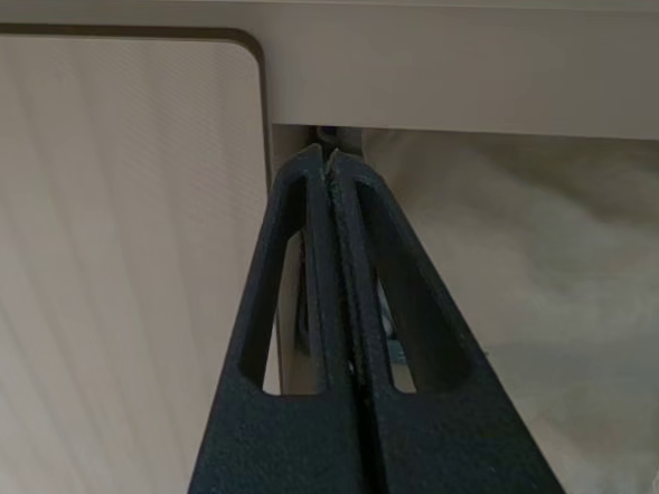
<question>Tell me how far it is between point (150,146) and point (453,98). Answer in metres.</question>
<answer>0.199 m</answer>
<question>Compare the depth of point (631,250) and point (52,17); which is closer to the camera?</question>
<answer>point (52,17)</answer>
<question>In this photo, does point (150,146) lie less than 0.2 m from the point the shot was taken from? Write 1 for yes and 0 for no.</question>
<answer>0</answer>
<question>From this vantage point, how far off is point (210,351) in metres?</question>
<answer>0.642 m</answer>
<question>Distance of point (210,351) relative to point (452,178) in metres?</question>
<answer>0.287 m</answer>
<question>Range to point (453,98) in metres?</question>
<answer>0.450 m</answer>
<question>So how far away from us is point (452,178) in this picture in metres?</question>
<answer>0.722 m</answer>
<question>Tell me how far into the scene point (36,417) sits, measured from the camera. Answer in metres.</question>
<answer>0.759 m</answer>
